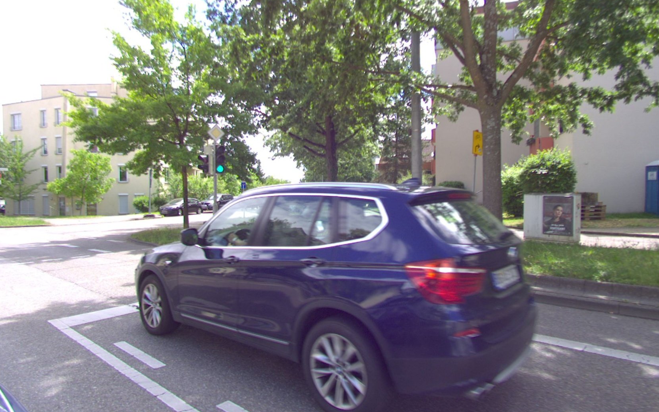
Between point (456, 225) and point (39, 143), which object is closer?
point (456, 225)

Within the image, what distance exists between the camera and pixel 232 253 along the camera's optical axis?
11.8 metres

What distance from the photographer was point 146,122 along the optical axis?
58.4 feet

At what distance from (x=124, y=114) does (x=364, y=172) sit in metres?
65.1

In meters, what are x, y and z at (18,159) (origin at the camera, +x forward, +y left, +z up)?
(36.86, 29.56, 4.30)

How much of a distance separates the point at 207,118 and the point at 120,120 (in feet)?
11.0

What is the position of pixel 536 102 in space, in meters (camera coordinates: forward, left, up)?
(11.83, -6.09, 2.96)

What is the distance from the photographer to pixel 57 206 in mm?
40548

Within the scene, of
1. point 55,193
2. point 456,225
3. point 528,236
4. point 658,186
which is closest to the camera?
point 528,236

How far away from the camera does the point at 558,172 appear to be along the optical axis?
14.9 m

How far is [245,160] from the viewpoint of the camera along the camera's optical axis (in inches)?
676

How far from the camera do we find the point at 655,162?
16.9 m

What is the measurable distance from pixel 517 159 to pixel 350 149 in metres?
11.2

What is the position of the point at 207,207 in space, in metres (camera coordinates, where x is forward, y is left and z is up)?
(37.40, 11.65, -0.12)

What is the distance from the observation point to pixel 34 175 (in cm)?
4165

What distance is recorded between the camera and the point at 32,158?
36604mm

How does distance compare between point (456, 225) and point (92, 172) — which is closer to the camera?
point (456, 225)

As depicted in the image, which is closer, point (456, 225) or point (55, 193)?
point (456, 225)

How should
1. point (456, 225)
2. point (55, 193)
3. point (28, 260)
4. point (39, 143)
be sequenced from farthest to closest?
point (39, 143) > point (55, 193) > point (28, 260) > point (456, 225)

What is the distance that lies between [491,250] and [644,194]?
18010mm

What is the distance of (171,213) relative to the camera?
32.6 metres

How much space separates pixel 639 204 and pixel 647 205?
312mm

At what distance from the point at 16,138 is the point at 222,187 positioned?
2255 cm
